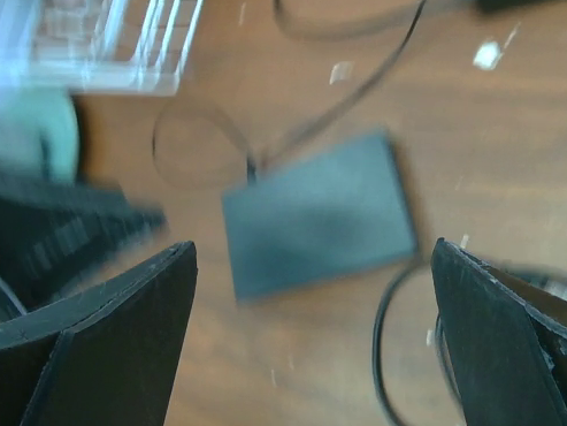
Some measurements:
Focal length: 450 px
Which is more close to camera, the surface at column 564, row 159 or the surface at column 526, row 309?
Answer: the surface at column 526, row 309
What's the camera's distance to the surface at column 200, row 33, in mm?
Answer: 494 mm
Do you think the surface at column 413, row 73 or the surface at column 92, row 313 is closer to the camera?
Answer: the surface at column 92, row 313
Is the surface at column 163, row 196 at less than 700 mm from the camera? Answer yes or no.
Answer: yes
Give me the direct distance from the surface at column 413, row 73 to the surface at column 125, row 59. Give it in mm.
Answer: 355 mm
Say the depth of the surface at column 125, row 59. Give it in mm.
Answer: 545 mm
